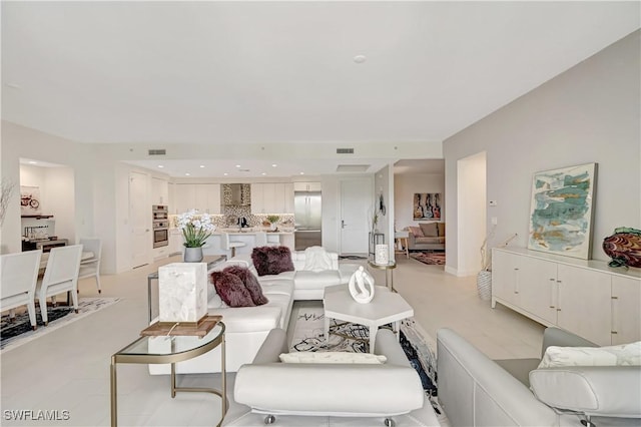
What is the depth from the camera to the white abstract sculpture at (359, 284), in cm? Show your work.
Opposite edges: (361, 265), (361, 303)
Physical size across the line of sight: about 37.3 cm
Size in the image = 303 - 265 = 38 px
Focal length: about 300 px
Distance = focal length * physical size / size in the image = 300 * 37.3 / 38 = 294.5 cm
